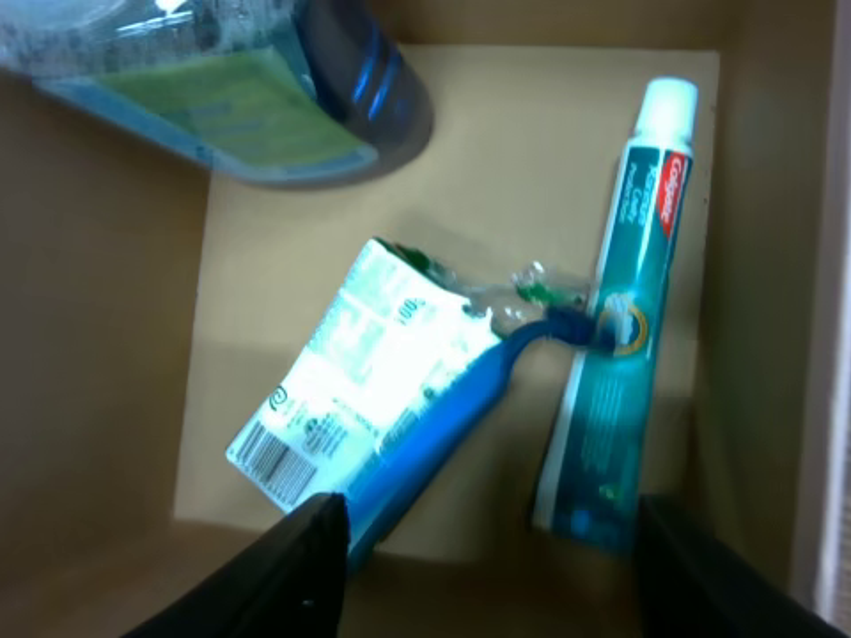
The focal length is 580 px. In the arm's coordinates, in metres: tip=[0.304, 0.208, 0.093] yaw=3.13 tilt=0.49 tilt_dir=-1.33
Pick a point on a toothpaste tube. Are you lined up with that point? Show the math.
Toothpaste tube: at (589, 470)
Going straight down, the gripper lands at: (520, 432)
Offset right in the picture ≈ 0.022 m
Offset up in the picture ≈ -0.008 m
Picture right, in the arm's axes = (cos(yaw), sin(yaw)) = (cos(3.13), sin(3.13)) = (-1.000, 0.012)
Picture up, in the arm's axes = (-sin(yaw), cos(yaw)) = (-0.012, -1.000)
Move = offset right × picture right + offset up × picture up = 0.022 × (-1.000, 0.012) + (-0.008) × (-0.012, -1.000) = (-0.022, 0.008) m
Target = tip + move = (0.304, 0.208) + (-0.022, 0.008) = (0.282, 0.216) m
Length of the move = √((-0.022)² + 0.008²) = 0.023 m
Lined up (within 0.02 m)? 0.023 ≥ 0.02, so no
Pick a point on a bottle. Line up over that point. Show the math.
Bottle: at (266, 85)
Going straight down, the gripper lands at: (520, 432)
Offset right in the picture ≈ -0.053 m
Offset up in the picture ≈ 0.088 m
Picture right, in the arm's axes = (cos(yaw), sin(yaw)) = (cos(3.13), sin(3.13)) = (-1.000, 0.012)
Picture up, in the arm's axes = (-sin(yaw), cos(yaw)) = (-0.012, -1.000)
Move = offset right × picture right + offset up × picture up = -0.053 × (-1.000, 0.012) + 0.088 × (-0.012, -1.000) = (0.052, -0.089) m
Target = tip + move = (0.304, 0.208) + (0.052, -0.089) = (0.356, 0.119) m
Length of the move = √(0.052² + (-0.089)²) = 0.103 m
Lined up to begin with (within 0.02 m)? 0.103 ≥ 0.02, so no
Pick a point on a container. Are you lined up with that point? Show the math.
Container: at (140, 273)
Going straight down, the gripper lands at: (520, 432)
Offset right in the picture ≈ -0.122 m
Offset up in the picture ≈ 0.052 m
Picture right, in the arm's axes = (cos(yaw), sin(yaw)) = (cos(3.13), sin(3.13)) = (-1.000, 0.012)
Picture up, in the arm's axes = (-sin(yaw), cos(yaw)) = (-0.012, -1.000)
Move = offset right × picture right + offset up × picture up = -0.122 × (-1.000, 0.012) + 0.052 × (-0.012, -1.000) = (0.121, -0.053) m
Target = tip + move = (0.304, 0.208) + (0.121, -0.053) = (0.425, 0.155) m
Length of the move = √(0.121² + (-0.053)²) = 0.132 m
Lined up (within 0.02 m)? 0.132 ≥ 0.02, so no
